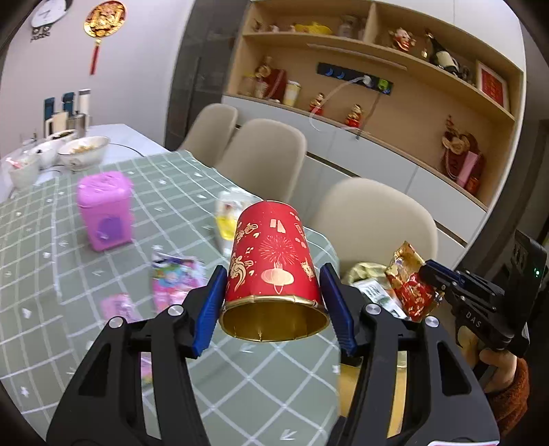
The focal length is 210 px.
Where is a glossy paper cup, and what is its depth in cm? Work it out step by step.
Position in the image: (273, 261)
Edges: (226, 285), (312, 261)
Apparent span = √((312 − 226)² + (285 − 261)²) = 89 px
Real span ≈ 4.8 cm
Distance = focal length × real span ÷ apparent span = 210 × 4.8 ÷ 89 = 11.3 cm
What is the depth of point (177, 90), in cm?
153.0
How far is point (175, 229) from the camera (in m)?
0.323
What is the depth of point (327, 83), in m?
1.097
